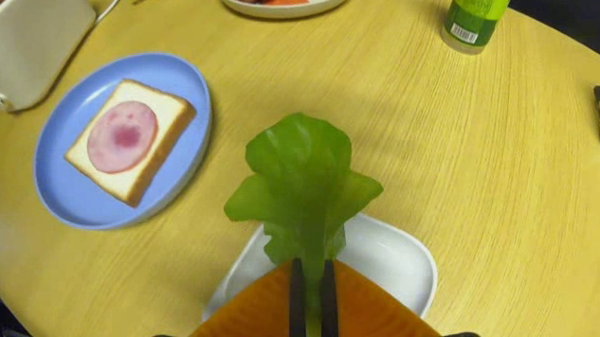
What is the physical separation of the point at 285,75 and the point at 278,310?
26.8cm

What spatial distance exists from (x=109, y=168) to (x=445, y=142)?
11.83 inches

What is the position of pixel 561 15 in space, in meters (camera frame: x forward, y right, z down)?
(0.345, 0.480, -0.312)

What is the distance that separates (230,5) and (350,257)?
1.195 feet

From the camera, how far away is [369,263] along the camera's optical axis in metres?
0.213

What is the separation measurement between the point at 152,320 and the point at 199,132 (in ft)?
0.628

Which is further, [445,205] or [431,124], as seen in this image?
[431,124]

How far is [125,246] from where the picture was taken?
23.3cm

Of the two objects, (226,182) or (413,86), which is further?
(413,86)

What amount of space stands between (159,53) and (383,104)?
0.237 meters

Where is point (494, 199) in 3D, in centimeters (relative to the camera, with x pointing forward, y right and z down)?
(22.9, 16.6, 3.4)

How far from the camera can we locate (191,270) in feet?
0.732

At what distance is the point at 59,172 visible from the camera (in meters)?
0.249

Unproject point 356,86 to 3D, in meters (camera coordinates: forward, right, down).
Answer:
(0.297, 0.057, -0.094)

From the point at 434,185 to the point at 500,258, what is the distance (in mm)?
93

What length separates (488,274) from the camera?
0.652ft

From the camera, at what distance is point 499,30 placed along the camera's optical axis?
0.328 metres

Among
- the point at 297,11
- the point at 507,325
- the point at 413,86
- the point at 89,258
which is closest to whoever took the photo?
the point at 507,325

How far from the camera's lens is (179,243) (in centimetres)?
23.4

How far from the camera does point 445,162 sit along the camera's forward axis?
0.251 meters

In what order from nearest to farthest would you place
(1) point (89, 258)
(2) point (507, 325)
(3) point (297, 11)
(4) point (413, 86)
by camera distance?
(2) point (507, 325) < (1) point (89, 258) < (4) point (413, 86) < (3) point (297, 11)

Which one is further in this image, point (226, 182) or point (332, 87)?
point (332, 87)

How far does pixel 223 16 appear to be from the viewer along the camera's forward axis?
1.203 ft
